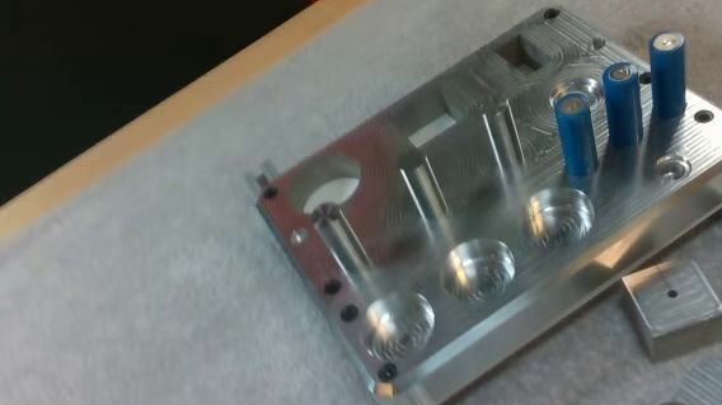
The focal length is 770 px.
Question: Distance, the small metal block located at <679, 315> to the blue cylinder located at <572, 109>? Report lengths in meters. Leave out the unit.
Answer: 0.118

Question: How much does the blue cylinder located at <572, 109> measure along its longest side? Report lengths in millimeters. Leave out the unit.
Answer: 48

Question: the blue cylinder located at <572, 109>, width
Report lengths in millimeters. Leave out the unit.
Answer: 18

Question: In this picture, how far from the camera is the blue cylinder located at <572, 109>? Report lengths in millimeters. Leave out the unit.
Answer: 399

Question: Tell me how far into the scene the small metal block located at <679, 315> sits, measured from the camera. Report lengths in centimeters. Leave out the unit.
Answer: 39.4

